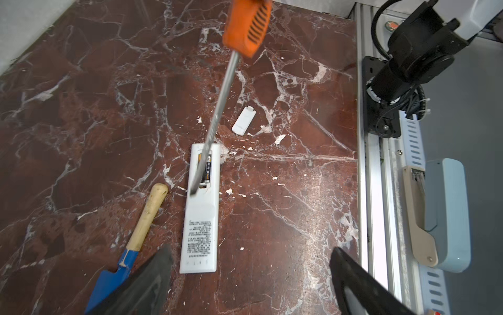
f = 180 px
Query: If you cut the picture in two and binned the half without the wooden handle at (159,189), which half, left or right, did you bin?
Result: right
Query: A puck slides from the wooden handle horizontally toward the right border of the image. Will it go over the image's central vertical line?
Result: yes
